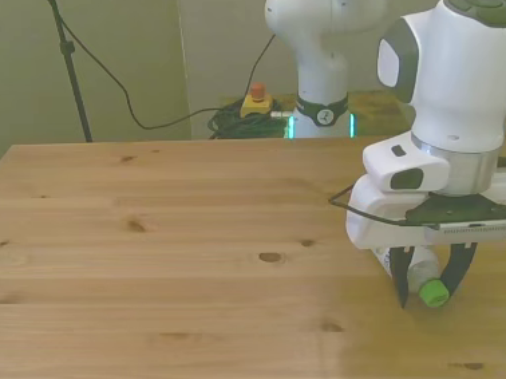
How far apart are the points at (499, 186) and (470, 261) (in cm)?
10.1
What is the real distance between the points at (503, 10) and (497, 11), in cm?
0.7
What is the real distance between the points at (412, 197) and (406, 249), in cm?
8.0
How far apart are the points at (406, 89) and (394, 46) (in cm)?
4.6
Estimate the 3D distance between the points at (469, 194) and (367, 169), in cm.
10.4
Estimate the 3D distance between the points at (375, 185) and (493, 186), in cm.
12.3
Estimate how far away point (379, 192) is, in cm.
51.6
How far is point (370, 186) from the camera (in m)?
0.53
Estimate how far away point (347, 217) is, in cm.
56.4
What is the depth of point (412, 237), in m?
0.56
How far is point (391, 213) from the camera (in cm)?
54.0
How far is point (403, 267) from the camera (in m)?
0.58
